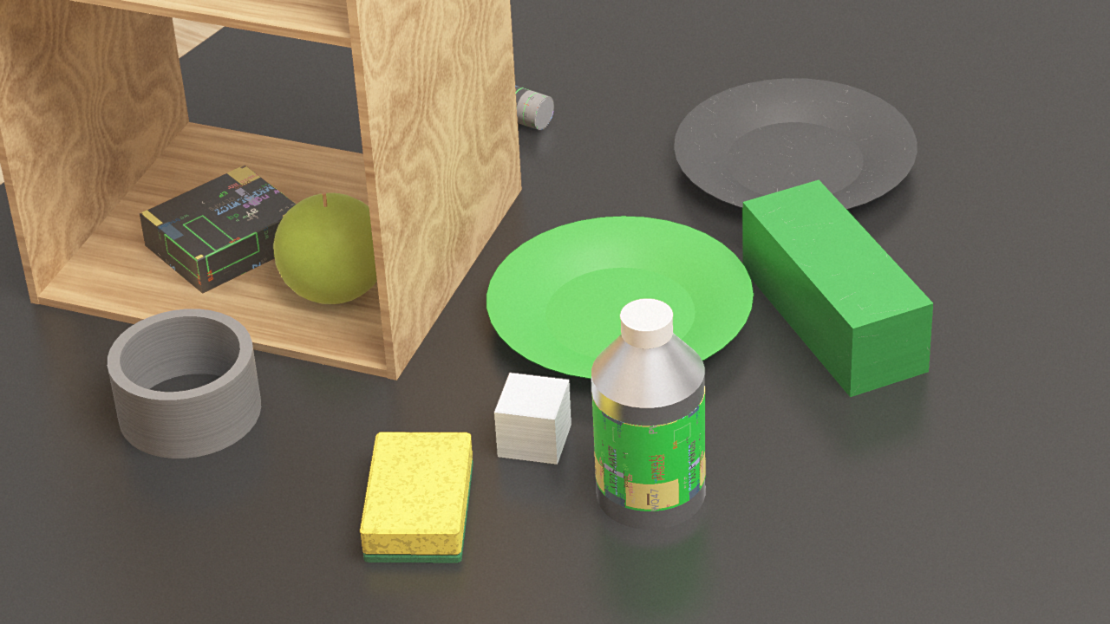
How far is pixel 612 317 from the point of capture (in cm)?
162.7

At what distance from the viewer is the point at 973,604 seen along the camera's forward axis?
1.41 metres

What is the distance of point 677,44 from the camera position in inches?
74.79

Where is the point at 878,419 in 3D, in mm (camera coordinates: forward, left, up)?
(1541, -203, -67)

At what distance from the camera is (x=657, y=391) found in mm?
1411

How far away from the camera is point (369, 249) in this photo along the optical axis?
161.3cm

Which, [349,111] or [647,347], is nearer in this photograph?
[647,347]

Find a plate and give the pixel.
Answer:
(795, 141)

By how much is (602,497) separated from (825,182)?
36.9 centimetres

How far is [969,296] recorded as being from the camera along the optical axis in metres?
1.64

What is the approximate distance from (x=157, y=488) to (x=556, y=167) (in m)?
0.42

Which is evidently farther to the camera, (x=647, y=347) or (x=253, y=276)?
(x=253, y=276)

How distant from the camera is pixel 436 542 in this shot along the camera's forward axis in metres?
1.44

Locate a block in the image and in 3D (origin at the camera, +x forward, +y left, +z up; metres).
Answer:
(837,288), at (1.557, -0.180, 0.015)

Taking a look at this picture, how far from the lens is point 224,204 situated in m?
1.70

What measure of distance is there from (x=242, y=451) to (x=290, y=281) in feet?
0.44

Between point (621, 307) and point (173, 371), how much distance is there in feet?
0.98

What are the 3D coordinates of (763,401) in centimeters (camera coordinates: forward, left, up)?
(155.9, -13.3, -5.7)
